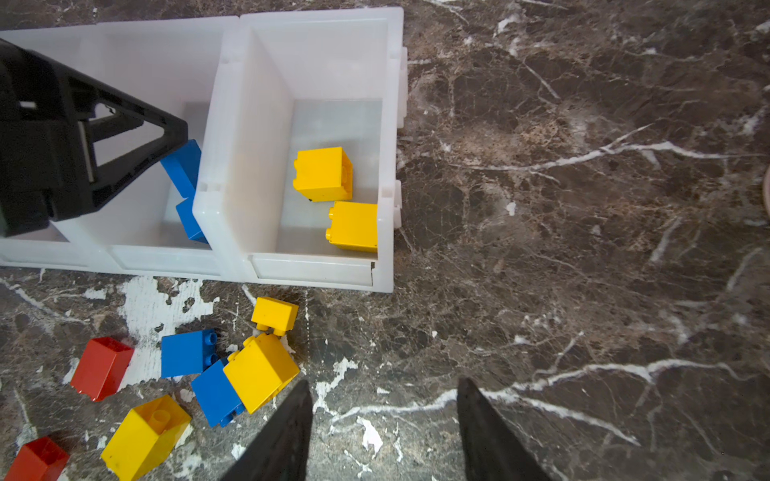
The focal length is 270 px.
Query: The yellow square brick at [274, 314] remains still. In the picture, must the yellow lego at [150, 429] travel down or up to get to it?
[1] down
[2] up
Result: 2
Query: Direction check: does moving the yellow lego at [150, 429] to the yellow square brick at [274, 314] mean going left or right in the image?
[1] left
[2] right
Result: 2
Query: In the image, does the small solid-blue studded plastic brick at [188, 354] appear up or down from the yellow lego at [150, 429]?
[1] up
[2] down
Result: 1
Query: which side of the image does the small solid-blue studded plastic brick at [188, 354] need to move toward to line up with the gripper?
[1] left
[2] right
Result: 2
